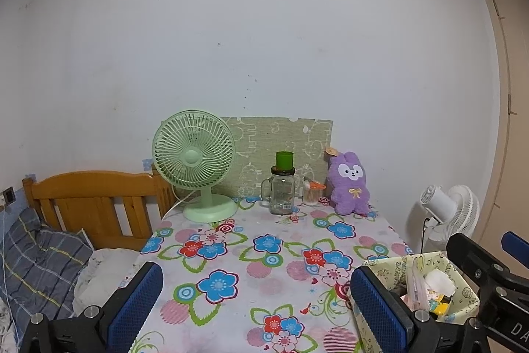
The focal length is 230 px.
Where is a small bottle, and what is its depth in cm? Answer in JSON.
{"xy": [278, 190], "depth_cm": 66.6}
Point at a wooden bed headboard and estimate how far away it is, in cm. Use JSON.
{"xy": [82, 197], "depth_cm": 77.5}
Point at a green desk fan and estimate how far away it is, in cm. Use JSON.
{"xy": [194, 142], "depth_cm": 51.6}
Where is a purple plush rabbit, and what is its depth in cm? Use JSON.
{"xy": [349, 195], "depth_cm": 67.1}
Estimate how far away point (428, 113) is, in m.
0.678
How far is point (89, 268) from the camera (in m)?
0.640
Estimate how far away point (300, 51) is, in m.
0.618
